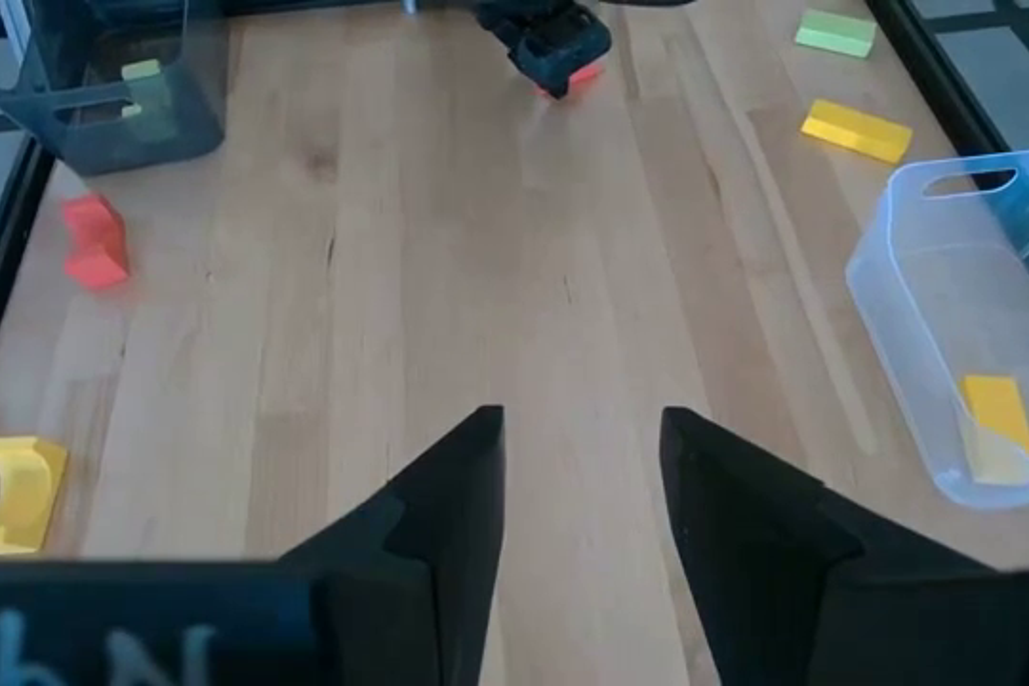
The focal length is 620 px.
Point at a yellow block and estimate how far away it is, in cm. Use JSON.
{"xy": [841, 124], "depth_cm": 47.2}
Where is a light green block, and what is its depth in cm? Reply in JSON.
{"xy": [841, 35], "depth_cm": 52.1}
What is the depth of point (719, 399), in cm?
38.5
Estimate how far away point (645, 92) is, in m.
0.512
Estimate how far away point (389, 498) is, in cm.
7.3
